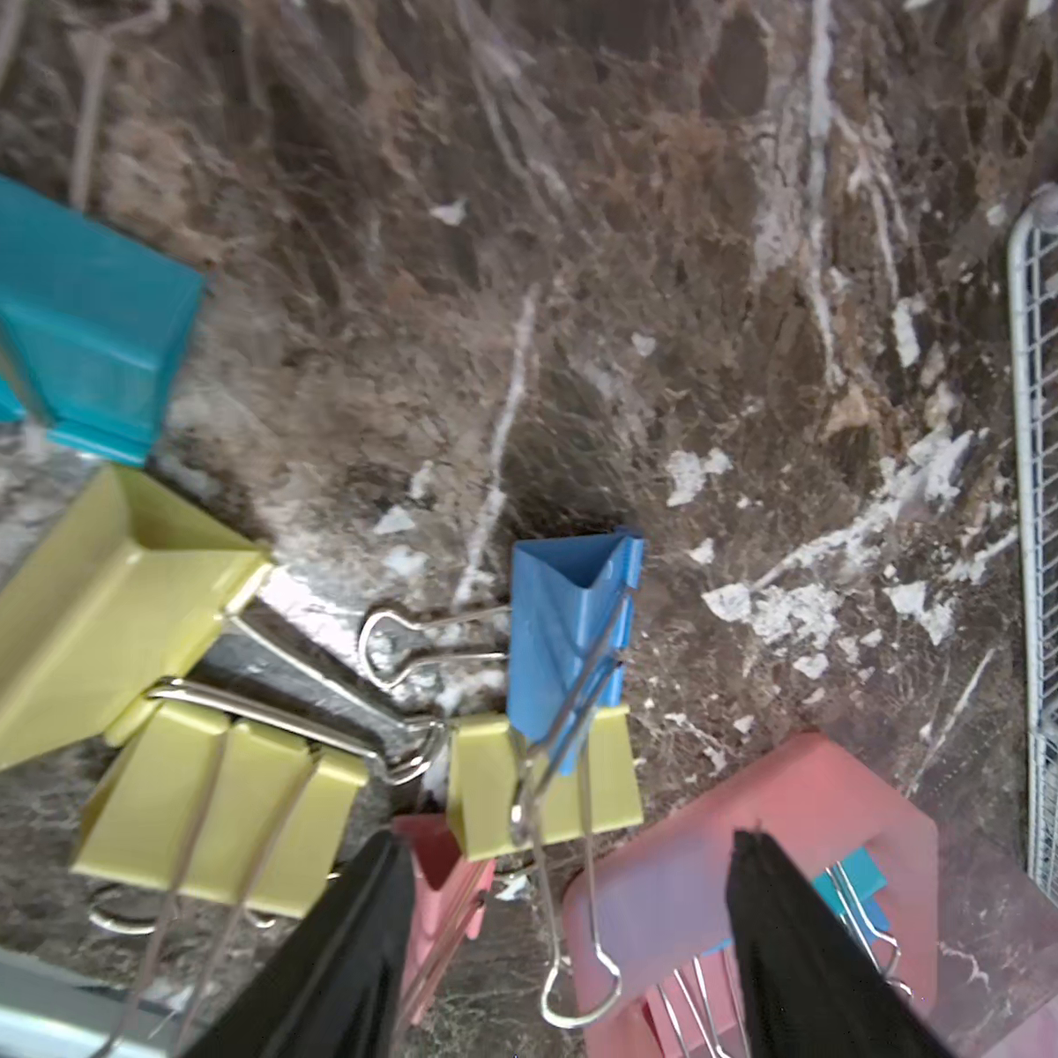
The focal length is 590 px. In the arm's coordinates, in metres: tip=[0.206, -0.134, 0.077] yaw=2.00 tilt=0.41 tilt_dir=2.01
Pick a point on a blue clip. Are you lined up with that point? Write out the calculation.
Blue clip: at (575, 578)
Going straight down, the gripper lands at: (469, 631)
Error right in the picture ~ 0.020 m
Error up in the picture ~ 0.022 m
Picture right, in the arm's axes = (cos(yaw), sin(yaw)) = (cos(2.00), sin(2.00)) = (-0.416, 0.909)
Picture up, in the arm's axes = (-sin(yaw), cos(yaw)) = (-0.909, -0.416)
Move = error right * picture right + error up * picture up = 0.020 * (-0.416, 0.909) + 0.022 * (-0.909, -0.416) = (-0.028, 0.009) m
Goal = tip + move = (0.206, -0.134) + (-0.028, 0.009) = (0.178, -0.125) m
Distance to move = sqrt((-0.028)**2 + 0.009**2) = 0.029 m
Lined up (within 0.02 m)? 0.029 >= 0.02, so no
